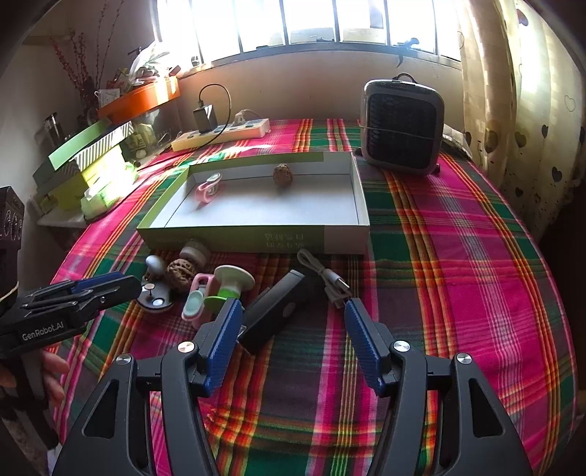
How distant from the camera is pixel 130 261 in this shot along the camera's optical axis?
0.743ft

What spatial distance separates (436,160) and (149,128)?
69.5cm

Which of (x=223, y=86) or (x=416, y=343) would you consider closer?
(x=416, y=343)

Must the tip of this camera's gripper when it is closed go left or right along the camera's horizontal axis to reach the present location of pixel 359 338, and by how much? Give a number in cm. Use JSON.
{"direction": "right", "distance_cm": 2.8}

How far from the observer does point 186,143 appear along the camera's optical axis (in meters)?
0.474

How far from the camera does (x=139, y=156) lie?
0.527m

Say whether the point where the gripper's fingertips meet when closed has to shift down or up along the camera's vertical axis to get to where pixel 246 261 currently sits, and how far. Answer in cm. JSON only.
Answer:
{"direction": "up", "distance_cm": 2.2}

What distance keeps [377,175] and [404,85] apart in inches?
5.32

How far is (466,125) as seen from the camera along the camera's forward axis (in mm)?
354

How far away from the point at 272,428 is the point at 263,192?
0.825 feet

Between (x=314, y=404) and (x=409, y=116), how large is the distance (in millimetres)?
313

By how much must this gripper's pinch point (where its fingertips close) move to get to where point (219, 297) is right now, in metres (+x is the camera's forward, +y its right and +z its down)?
(0.015, -0.049, -0.002)

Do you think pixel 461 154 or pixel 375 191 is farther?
pixel 461 154

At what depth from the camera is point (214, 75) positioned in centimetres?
50.9

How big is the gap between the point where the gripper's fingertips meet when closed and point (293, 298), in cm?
2.4

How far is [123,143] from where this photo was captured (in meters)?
0.511

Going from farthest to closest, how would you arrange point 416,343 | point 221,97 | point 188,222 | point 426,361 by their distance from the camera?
point 221,97 → point 188,222 → point 416,343 → point 426,361

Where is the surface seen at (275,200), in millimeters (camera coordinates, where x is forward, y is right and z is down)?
(264, -19, -54)

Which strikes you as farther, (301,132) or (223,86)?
(223,86)

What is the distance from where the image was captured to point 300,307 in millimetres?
168

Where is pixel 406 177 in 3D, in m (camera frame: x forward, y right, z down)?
(0.278, 0.162, -0.096)

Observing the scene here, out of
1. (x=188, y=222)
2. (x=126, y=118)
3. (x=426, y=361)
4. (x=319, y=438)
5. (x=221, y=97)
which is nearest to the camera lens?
(x=426, y=361)

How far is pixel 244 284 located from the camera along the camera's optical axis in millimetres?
168

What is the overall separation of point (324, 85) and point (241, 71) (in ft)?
0.801

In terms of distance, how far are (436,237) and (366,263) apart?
88 mm

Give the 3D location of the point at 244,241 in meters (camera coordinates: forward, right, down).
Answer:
(0.199, -0.042, -0.004)

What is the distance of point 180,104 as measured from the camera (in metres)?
0.570
